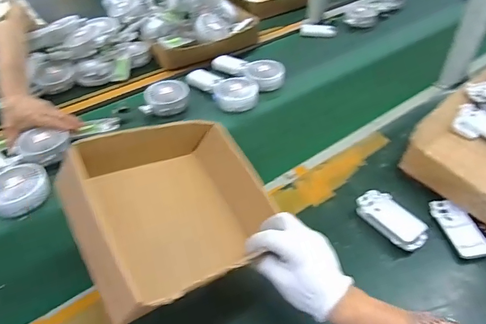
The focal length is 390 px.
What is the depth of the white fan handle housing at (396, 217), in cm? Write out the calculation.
Endpoints: (361, 195), (423, 246)
Real span ≈ 12.2 cm
Span in the image = √((423 − 361)² + (246 − 195)²) = 80 px
Distance = focal length × real span / span in the image = 390 × 12.2 / 80 = 59.5 cm
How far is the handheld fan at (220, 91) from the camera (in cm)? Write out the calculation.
Endpoints: (186, 80), (259, 93)
Real span ≈ 17.2 cm
Span in the image = √((259 − 186)² + (93 − 80)²) = 74 px
Distance = focal length × real span / span in the image = 390 × 17.2 / 74 = 90.6 cm
